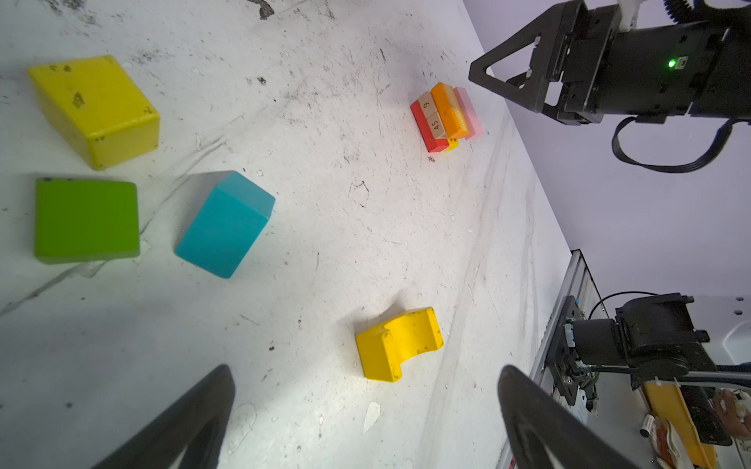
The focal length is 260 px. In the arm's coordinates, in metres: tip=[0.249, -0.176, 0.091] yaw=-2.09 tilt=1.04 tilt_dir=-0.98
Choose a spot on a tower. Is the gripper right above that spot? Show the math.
Tower: pixel (445, 117)
Where the gripper would land: (282, 375)
Error right in the image ≈ 0.140 m
Error up in the image ≈ 0.237 m
Image right, in the arm's axes = (cos(yaw), sin(yaw)) = (cos(-2.09), sin(-2.09)) = (-0.496, -0.868)
Image up, in the arm's axes = (-sin(yaw), cos(yaw)) = (0.868, -0.496)
Move = error right × image right + error up × image up = 0.140 × (-0.496, -0.868) + 0.237 × (0.868, -0.496) = (0.136, -0.239) m
New position = tip + move = (0.249, -0.176) + (0.136, -0.239) = (0.385, -0.415) m
Distance to move = √(0.136² + (-0.239)²) = 0.275 m
Lined up (within 0.02 m)? 0.275 ≥ 0.02, so no
